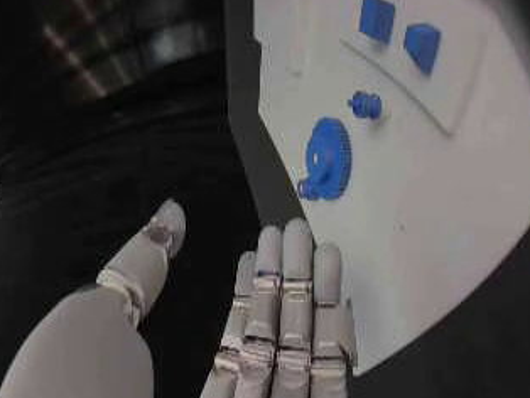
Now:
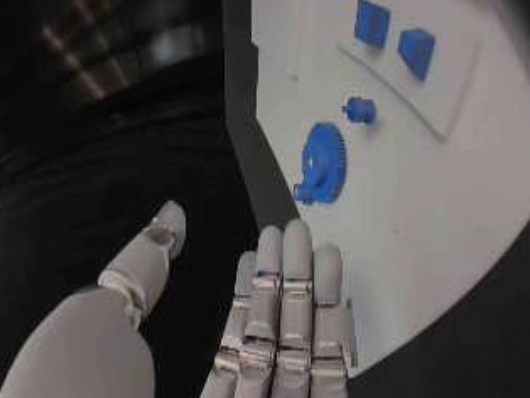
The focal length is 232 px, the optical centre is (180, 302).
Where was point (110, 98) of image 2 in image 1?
[111, 97]
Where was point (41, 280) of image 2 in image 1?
[42, 280]
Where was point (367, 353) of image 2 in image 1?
[368, 352]
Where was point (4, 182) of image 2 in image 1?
[5, 182]
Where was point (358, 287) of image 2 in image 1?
[361, 286]
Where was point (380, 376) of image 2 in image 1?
[385, 376]
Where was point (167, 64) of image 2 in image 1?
[169, 62]
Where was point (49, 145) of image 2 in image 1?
[50, 144]
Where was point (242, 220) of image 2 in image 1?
[244, 217]
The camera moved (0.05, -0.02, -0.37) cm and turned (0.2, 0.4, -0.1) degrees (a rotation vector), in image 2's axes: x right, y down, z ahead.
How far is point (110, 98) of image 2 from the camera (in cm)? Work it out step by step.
Same point in image 1: (111, 97)
Lens distortion: too large to triangulate
Depth by eye: about 92.7 cm
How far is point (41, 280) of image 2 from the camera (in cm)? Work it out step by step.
Same point in image 1: (42, 280)
Lens distortion: too large to triangulate
Depth by eye: about 85.0 cm
